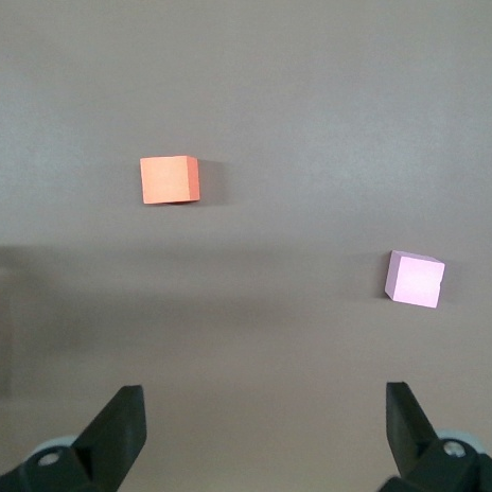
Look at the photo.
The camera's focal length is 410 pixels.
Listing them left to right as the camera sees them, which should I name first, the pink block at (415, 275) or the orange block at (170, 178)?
the orange block
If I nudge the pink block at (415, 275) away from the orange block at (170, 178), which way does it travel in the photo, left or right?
right
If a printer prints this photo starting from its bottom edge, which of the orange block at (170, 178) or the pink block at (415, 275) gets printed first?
the pink block
